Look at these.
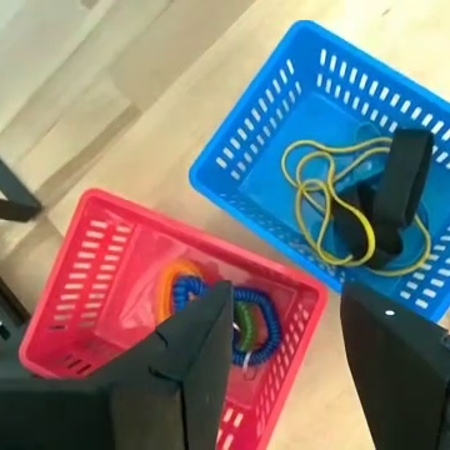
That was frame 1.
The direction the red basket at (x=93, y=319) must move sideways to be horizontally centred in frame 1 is right.
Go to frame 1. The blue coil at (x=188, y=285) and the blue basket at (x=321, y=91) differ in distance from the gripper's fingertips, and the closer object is the blue coil.
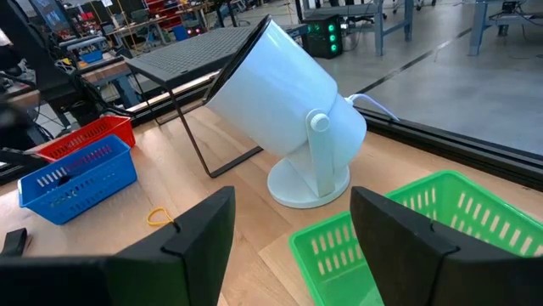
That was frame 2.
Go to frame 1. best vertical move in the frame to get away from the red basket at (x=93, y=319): up
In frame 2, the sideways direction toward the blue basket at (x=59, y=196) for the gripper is left.
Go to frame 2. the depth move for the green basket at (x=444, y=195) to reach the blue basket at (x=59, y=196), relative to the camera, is farther
